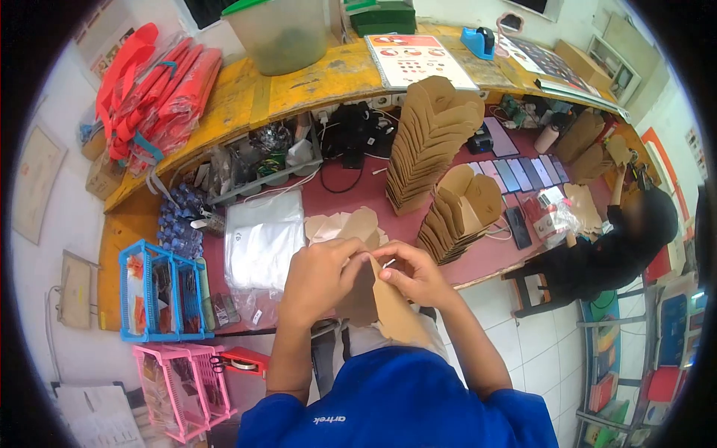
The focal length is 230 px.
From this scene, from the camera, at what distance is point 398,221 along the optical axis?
2.487 ft

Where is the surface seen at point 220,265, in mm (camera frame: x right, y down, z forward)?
(-550, 115, 761)

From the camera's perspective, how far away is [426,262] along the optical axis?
0.312 meters

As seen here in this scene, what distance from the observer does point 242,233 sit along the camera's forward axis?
73.9 cm

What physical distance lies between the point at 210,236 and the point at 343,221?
0.549 m

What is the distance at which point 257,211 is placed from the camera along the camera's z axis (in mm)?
768

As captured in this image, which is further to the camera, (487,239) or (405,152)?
(487,239)

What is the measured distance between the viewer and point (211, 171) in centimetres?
78.4

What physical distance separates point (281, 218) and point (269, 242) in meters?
0.092

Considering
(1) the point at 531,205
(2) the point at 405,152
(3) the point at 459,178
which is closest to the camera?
(3) the point at 459,178

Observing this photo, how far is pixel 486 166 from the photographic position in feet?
2.616

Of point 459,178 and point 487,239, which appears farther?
point 487,239

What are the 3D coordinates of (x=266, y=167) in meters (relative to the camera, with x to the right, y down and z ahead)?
(-0.348, -0.247, 0.755)

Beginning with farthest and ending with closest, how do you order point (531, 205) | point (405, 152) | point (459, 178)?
point (531, 205), point (405, 152), point (459, 178)

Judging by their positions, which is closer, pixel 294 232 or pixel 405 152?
pixel 405 152

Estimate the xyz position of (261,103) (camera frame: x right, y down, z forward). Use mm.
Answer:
(-233, -305, 426)

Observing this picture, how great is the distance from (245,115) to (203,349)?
0.739 m

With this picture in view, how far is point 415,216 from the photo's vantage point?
74.8 centimetres

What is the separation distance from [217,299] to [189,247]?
0.238 metres

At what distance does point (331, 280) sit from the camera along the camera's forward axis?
0.273 m

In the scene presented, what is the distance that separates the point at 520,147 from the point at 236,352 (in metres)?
1.436

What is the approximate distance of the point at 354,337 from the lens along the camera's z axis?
526 millimetres

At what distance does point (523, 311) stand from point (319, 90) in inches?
66.47
